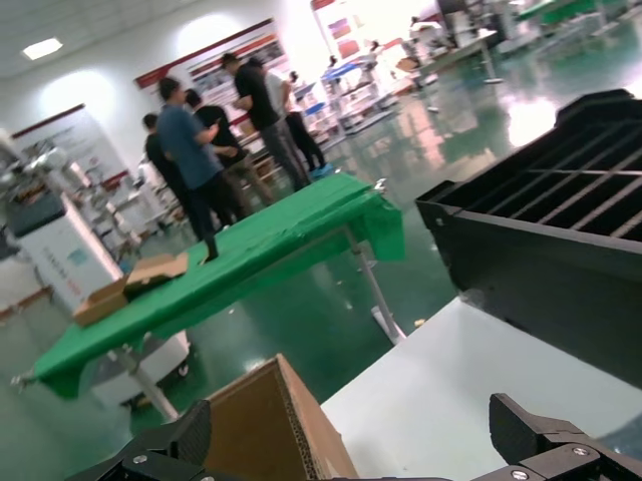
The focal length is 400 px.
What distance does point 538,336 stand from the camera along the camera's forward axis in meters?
0.448

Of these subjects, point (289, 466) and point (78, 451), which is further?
point (78, 451)

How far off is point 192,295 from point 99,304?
42.7 centimetres

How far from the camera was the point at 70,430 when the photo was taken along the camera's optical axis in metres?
2.279

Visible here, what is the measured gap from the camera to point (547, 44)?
19.430 feet

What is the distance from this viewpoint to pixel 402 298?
1.968 meters

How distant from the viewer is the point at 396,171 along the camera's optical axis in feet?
13.005

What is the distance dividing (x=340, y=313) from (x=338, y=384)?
1.737ft

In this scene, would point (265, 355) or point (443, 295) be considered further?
point (265, 355)

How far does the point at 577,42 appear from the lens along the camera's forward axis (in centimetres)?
528.1

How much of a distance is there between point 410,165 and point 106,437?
3.283 meters

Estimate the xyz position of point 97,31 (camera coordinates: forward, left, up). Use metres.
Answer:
(5.936, 3.376, 3.160)

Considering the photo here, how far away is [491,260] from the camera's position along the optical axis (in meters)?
0.446

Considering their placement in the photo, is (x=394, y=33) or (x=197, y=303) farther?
(x=394, y=33)

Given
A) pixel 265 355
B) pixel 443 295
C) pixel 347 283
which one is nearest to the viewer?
pixel 443 295

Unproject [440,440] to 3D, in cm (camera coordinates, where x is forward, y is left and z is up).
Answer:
(38.6, -12.0, -20.0)

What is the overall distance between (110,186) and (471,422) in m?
7.298

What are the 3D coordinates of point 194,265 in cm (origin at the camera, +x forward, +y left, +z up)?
(140.8, 44.7, -9.4)

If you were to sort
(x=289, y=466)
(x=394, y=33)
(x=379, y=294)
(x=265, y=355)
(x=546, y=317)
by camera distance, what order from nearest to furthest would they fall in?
(x=289, y=466)
(x=546, y=317)
(x=379, y=294)
(x=265, y=355)
(x=394, y=33)

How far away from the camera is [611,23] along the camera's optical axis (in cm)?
506.6

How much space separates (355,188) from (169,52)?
21.036ft

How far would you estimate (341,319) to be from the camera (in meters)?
2.069

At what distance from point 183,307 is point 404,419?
0.875 metres
